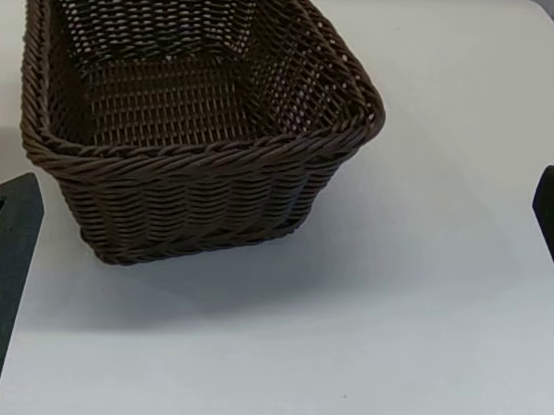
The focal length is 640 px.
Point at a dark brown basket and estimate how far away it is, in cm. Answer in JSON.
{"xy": [202, 103], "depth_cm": 52.6}
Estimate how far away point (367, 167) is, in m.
0.475
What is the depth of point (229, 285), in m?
0.378
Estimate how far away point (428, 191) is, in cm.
45.1
